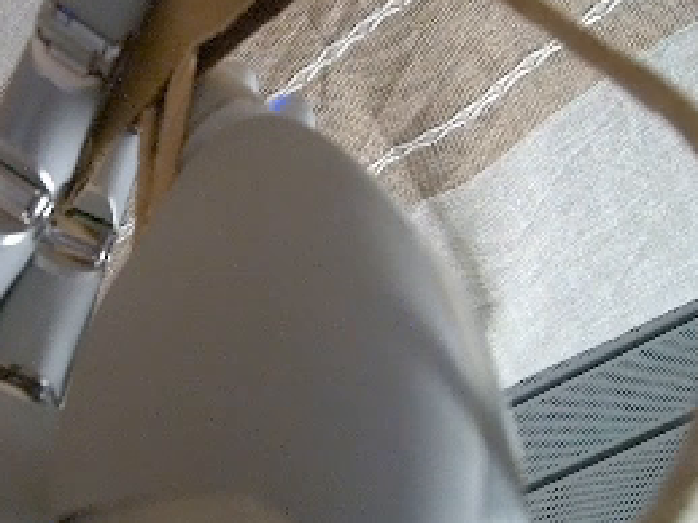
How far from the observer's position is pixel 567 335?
2.364 ft

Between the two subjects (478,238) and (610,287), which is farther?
(610,287)

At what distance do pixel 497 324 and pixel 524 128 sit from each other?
200mm

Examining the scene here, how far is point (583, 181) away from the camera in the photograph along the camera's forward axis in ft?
2.025

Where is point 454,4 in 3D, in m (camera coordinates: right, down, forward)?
(0.073, -0.182, 0.496)

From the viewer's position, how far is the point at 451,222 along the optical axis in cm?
60.5

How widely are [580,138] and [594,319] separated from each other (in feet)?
0.678

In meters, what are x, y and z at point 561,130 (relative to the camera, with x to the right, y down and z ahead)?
(0.172, -0.104, 0.582)

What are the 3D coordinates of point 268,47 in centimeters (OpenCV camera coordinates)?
(-6.8, -16.1, 48.7)

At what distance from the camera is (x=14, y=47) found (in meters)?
0.429

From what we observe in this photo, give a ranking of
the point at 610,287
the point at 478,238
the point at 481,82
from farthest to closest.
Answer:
the point at 610,287 → the point at 478,238 → the point at 481,82

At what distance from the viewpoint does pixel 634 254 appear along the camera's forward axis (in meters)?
0.679

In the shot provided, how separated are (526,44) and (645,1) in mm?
89

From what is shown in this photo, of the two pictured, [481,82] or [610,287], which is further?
[610,287]

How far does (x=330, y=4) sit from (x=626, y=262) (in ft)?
1.289

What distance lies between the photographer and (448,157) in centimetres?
56.4

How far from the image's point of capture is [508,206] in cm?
60.7

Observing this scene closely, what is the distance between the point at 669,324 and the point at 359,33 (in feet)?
3.992

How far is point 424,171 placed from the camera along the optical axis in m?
0.571

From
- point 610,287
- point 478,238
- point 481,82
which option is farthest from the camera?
point 610,287

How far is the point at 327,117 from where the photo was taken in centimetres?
52.8

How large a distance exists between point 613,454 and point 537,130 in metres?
0.974
